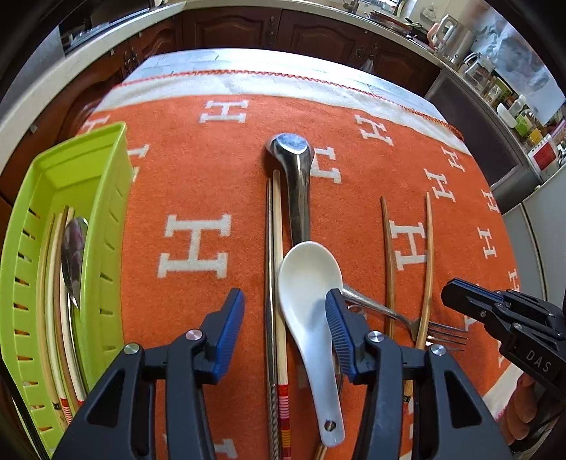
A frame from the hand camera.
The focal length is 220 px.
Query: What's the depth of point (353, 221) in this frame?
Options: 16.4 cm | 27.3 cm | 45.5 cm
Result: 16.4 cm
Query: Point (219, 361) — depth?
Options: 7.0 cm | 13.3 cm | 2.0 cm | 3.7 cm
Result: 7.0 cm
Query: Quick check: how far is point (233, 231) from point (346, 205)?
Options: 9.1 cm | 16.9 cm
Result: 9.1 cm
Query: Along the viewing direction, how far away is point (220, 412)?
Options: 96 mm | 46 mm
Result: 96 mm
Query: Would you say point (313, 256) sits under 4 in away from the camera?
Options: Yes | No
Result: No
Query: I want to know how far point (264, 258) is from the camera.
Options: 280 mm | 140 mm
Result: 140 mm
